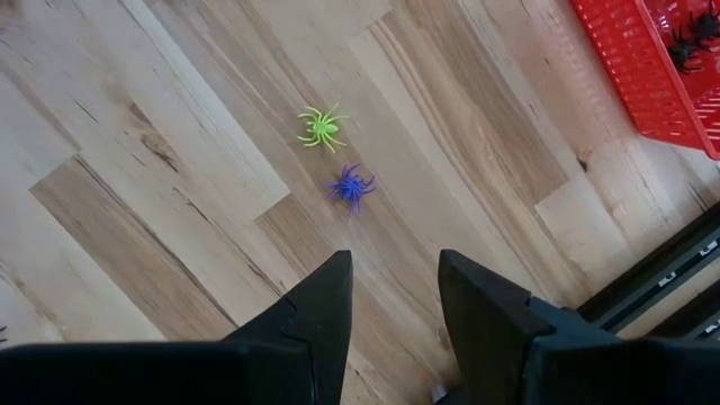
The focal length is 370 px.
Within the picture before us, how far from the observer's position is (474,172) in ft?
0.851

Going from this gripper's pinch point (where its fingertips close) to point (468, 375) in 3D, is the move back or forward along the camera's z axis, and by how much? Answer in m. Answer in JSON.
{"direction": "back", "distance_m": 0.025}

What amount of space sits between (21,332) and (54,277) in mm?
44

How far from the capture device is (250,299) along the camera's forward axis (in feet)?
0.839

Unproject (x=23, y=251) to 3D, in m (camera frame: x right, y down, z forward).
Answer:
(-0.225, 0.032, 0.237)

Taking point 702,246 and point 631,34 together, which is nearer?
point 631,34

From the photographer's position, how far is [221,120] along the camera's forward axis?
23.9cm

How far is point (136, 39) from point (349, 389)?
0.916 ft

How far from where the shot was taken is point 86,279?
0.796 feet

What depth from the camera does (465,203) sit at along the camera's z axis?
26.2cm

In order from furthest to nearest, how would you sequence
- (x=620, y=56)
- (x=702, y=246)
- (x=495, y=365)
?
(x=702, y=246) → (x=620, y=56) → (x=495, y=365)

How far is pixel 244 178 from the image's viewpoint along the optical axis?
245 millimetres

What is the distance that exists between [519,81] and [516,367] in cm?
23.7

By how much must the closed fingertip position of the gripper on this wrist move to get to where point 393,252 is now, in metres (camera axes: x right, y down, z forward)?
(0.009, 0.017, 0.152)

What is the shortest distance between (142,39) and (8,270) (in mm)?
174

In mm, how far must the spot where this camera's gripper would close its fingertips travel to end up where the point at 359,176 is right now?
148

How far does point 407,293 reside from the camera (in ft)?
0.874

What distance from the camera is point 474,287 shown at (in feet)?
0.261

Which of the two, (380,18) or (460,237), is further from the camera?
(460,237)

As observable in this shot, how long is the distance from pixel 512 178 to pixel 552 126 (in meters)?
0.047

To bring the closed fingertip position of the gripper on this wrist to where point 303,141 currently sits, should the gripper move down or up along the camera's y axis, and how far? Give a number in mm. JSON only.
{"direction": "up", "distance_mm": 60}

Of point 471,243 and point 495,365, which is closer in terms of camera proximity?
point 495,365

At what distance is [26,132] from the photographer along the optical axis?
22.8cm

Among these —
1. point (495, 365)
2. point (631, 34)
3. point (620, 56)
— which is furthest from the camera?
point (620, 56)

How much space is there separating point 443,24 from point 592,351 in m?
0.244

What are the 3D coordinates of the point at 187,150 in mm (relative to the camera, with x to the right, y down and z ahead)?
(-118, -35, 239)

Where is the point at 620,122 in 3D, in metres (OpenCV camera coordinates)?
(0.186, -0.059, 0.265)
